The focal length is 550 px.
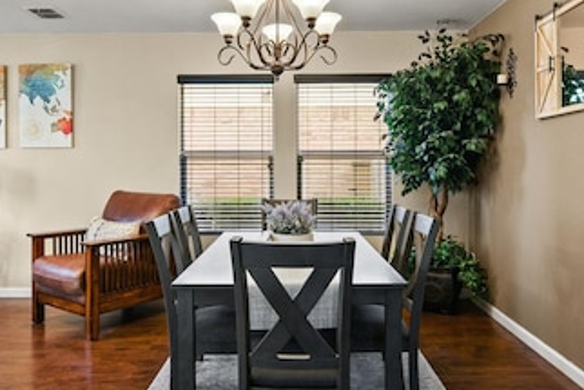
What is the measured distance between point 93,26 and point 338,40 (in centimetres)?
219

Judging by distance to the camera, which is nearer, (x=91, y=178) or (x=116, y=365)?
(x=116, y=365)

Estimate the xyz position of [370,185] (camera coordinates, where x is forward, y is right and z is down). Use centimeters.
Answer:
(507, 73, -9)

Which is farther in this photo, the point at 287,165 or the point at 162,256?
the point at 287,165

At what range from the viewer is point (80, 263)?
160 inches

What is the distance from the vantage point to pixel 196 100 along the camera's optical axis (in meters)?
5.02

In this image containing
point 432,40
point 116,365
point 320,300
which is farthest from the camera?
point 432,40

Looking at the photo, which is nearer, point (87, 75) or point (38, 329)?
point (38, 329)

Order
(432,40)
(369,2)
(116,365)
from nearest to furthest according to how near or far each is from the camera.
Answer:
(116,365), (369,2), (432,40)

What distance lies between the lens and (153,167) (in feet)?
16.6

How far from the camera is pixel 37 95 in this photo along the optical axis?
4.96 metres

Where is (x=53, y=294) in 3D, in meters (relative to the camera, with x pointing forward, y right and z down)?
(4.12, -1.79, 0.74)

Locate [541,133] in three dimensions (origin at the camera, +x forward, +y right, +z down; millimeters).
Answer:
(3534, 1621, -407)

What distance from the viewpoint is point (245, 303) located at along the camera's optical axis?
194 centimetres

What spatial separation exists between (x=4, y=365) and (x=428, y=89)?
350cm

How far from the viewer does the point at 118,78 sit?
4.99 metres

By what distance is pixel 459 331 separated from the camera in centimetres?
402

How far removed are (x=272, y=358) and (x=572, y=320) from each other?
2040 mm

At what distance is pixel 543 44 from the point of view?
3439 millimetres

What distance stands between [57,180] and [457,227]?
372cm

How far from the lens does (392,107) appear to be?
4374mm

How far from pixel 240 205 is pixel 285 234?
2.24 metres

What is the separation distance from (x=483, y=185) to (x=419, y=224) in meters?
2.17
